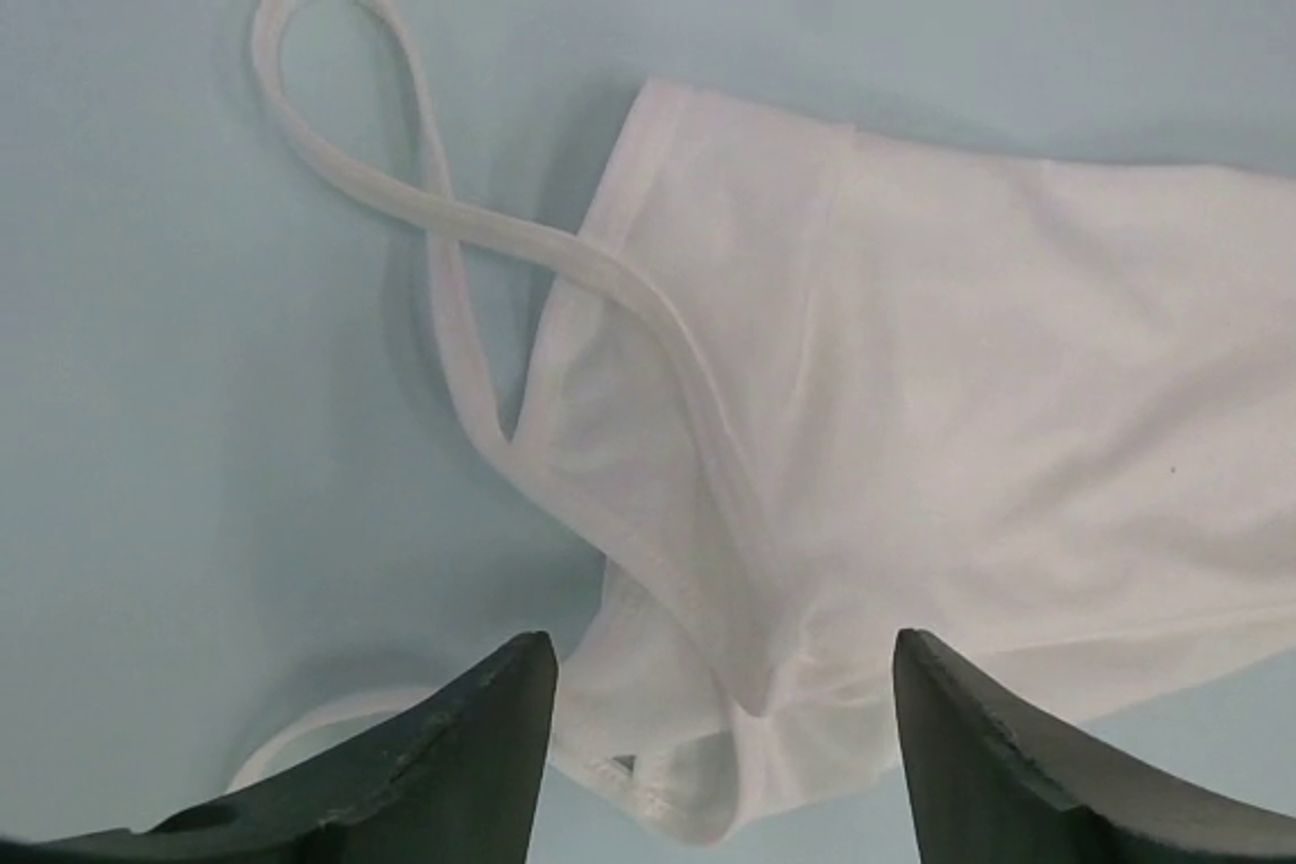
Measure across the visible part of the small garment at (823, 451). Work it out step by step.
Real size ~ 15.3 cm
Edge pixels: (756, 817), (882, 139)
Apparent size = sqrt((882 - 756)**2 + (817 - 139)**2) = 690 px
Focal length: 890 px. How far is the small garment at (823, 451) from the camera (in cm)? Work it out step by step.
Distance = focal length * real size / apparent size = 890 * 15.3 / 690 = 19.7 cm
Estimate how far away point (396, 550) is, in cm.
18.1
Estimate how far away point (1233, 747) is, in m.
0.233
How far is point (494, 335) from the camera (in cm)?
18.1
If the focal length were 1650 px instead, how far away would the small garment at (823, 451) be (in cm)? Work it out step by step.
Distance = focal length * real size / apparent size = 1650 * 15.3 / 690 = 36.6 cm
